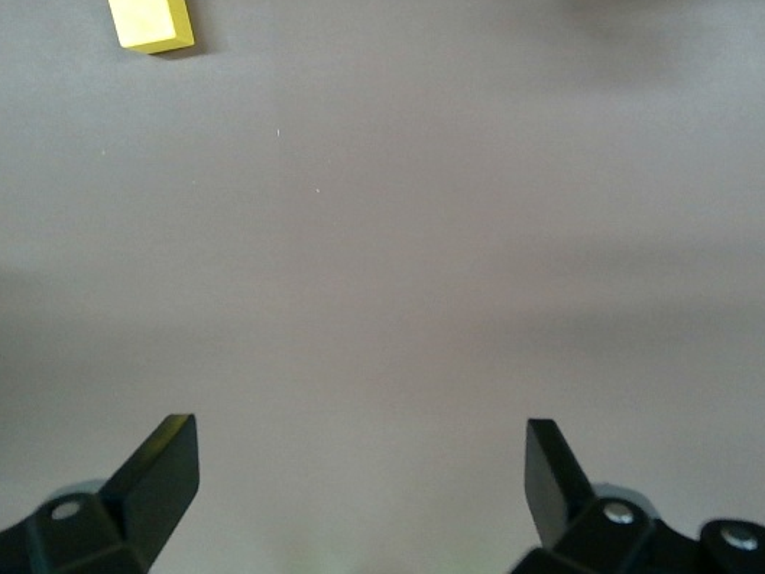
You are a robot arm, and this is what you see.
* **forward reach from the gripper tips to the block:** 33.5 cm
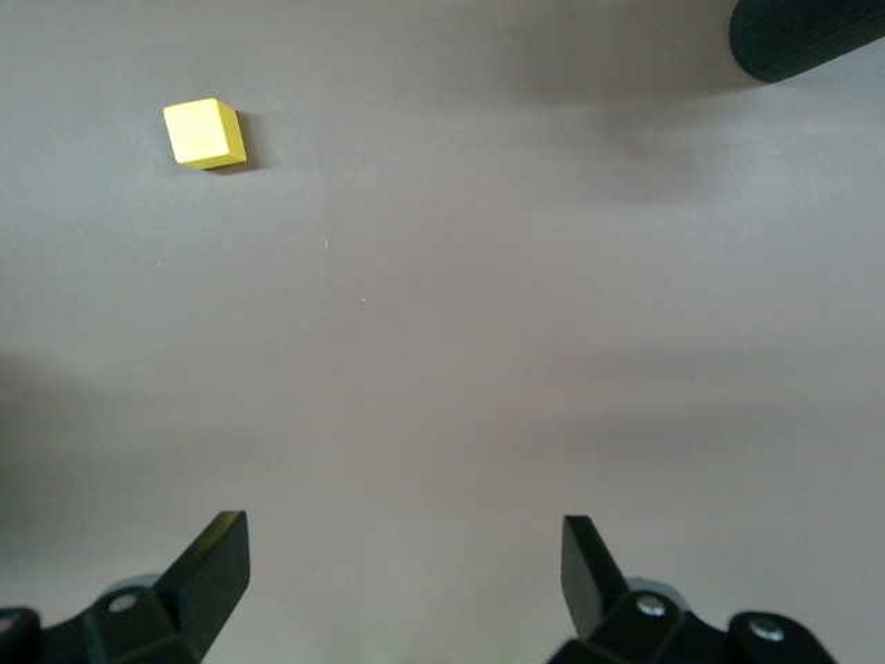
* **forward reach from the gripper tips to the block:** 33.7 cm
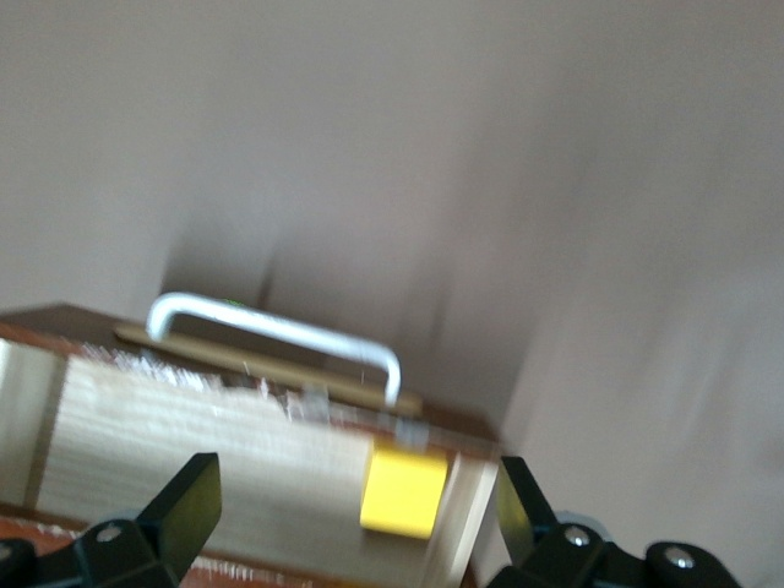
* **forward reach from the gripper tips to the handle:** 15.0 cm
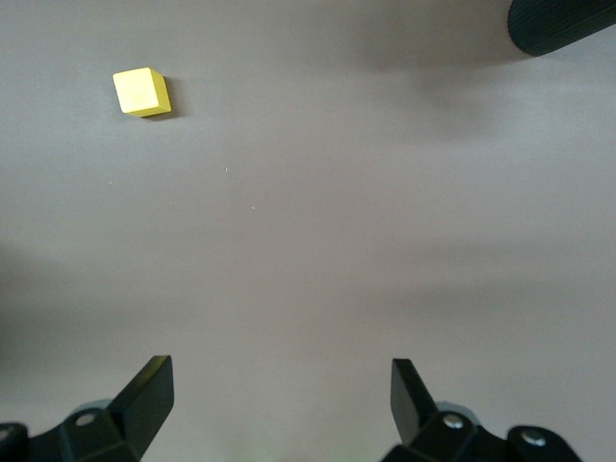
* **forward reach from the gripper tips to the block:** 33.6 cm
